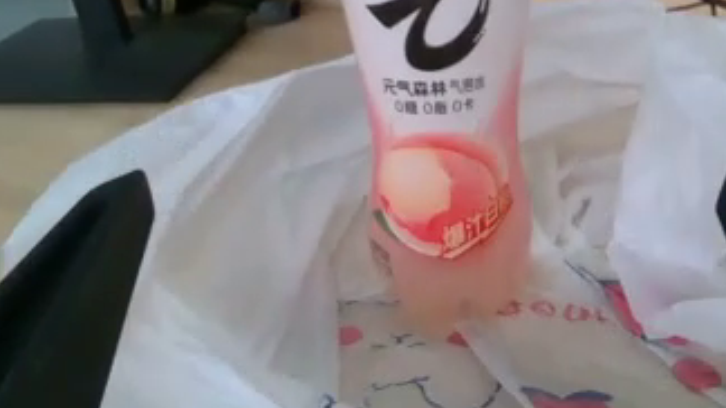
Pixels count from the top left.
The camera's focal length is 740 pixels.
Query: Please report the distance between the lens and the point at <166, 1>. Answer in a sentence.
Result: The point at <166, 1> lies at roughly 69.4 cm from the camera.
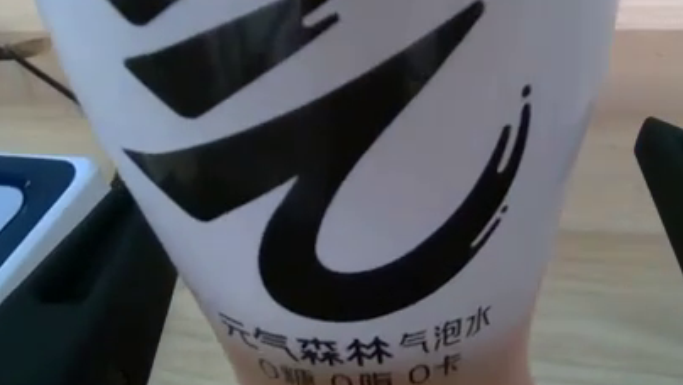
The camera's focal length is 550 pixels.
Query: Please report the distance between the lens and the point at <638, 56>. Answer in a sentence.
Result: The point at <638, 56> lies at roughly 33.4 cm from the camera.
